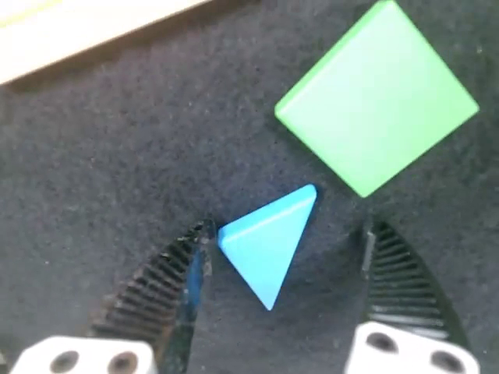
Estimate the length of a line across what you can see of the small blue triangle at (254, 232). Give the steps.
Physical span ≈ 2.3 cm
Endpoints: (229, 222), (296, 249)
Span in pixels = √((296 - 229)² + (249 - 222)²) = 72 px
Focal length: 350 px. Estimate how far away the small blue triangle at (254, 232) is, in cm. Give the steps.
Depth = focal length · physical span / span in pixels = 350 · 2.3 / 72 = 11.2 cm
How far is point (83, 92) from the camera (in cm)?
9.7
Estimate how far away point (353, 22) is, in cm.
8.7
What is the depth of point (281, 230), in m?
0.109
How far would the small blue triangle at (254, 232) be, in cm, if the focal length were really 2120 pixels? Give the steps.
Depth = focal length · physical span / span in pixels = 2120 · 2.3 / 72 = 67.7 cm
